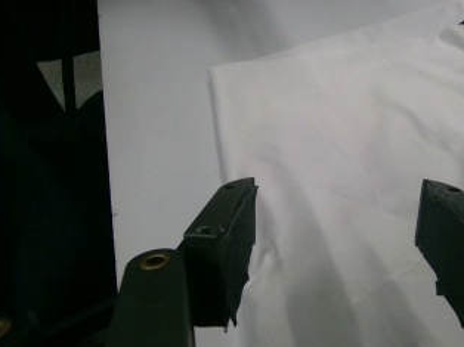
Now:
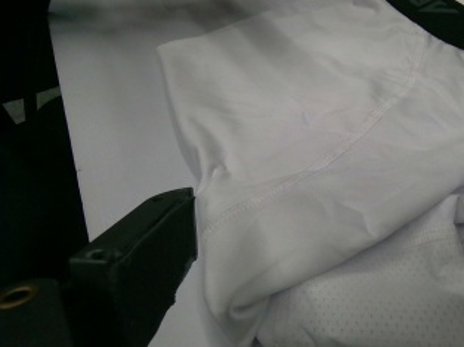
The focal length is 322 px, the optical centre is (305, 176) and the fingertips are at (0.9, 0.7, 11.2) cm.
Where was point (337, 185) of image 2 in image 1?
[413, 311]
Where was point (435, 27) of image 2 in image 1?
out of view
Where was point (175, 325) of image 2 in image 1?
out of view
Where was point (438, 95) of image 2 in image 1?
out of view
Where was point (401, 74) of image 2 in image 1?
out of view
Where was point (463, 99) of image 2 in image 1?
out of view
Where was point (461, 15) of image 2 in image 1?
out of view
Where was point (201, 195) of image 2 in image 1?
[249, 293]
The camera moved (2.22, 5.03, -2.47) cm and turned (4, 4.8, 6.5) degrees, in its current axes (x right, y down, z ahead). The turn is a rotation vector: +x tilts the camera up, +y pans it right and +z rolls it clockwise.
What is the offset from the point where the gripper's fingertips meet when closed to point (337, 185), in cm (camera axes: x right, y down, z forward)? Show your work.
Same point in image 1: (413, 311)
Lens distortion: small
Without the rotation = (413, 311) rotated by (-4, -4.8, -6.5) degrees = (402, 322)
Shift in y = 322 − 185 = 137 px
Pixels from centre = 322 − 176 = 146 px
Depth = (focal length × move down − pixels from centre × move ahead) ÷ shift = (322 × 5.03 − 146 × (-2.47)) ÷ 137 = (1619.66 − (-360.62)) ÷ 137 = 1980.28 ÷ 137 = 14.5 cm
Right of the camera = (x − centre x) × depth ÷ focal length = (337 − 305) × 14.5 ÷ 322 = 1.4 cm
Down from the camera = (y − centre y) × depth ÷ focal length = (185 − 176) × 14.5 ÷ 322 = 0.4 cm
Offset = (right, down, depth) − fingertips = (1.4, 0.4, 14.5) − (0.9, 0.7, 11.2) = (0.5, -0.3, 3.3) cm
Between the fingers? no
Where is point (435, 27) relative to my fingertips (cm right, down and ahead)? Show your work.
Same point in image 1: out of view, so can't triangulate
Depth ≈ 20.8 cm
Right of the camera ≈ 8.4 cm
Down from the camera ≈ -9.8 cm
Offset = (right, down, depth) − fingertips = (8.4, -9.8, 20.8) − (0.9, 0.7, 11.2) = (7.5, -10.5, 9.6) cm
Between the fingers? no
